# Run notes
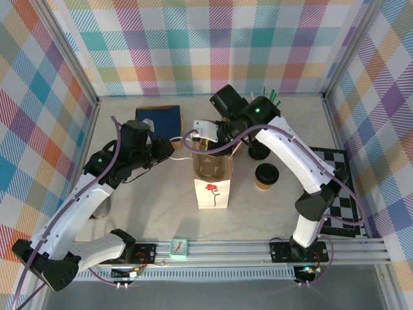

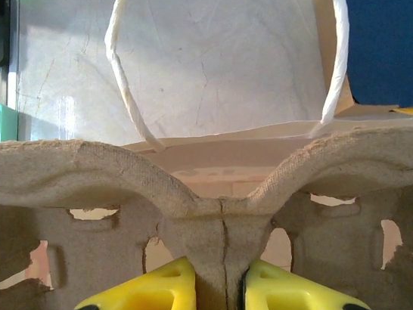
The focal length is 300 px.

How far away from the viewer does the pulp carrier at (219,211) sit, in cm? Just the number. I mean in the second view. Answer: 7.8
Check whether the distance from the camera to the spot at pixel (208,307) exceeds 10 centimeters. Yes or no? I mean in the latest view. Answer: no
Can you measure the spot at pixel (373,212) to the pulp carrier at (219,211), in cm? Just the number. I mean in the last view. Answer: 7.9
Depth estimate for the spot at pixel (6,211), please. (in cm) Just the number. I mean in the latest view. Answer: 10.8
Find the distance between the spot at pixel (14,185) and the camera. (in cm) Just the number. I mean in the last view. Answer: 8.0
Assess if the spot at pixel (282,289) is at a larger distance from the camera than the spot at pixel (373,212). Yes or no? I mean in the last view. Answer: no
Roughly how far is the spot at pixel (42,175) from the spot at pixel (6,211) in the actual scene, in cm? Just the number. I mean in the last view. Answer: 4.5
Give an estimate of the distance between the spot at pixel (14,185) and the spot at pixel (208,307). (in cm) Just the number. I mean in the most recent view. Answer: 6.1
